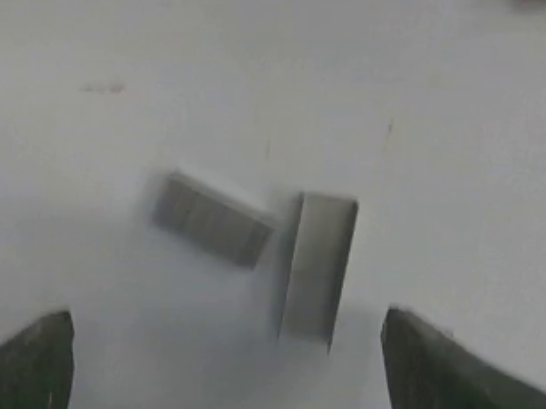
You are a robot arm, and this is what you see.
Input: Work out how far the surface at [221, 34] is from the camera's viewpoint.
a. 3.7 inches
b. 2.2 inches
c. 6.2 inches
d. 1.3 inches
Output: c. 6.2 inches
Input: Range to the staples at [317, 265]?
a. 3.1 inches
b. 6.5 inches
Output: b. 6.5 inches
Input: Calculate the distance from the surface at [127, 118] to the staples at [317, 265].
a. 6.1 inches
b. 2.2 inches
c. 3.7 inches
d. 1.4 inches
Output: b. 2.2 inches
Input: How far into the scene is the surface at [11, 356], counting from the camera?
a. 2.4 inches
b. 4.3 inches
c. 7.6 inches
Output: b. 4.3 inches
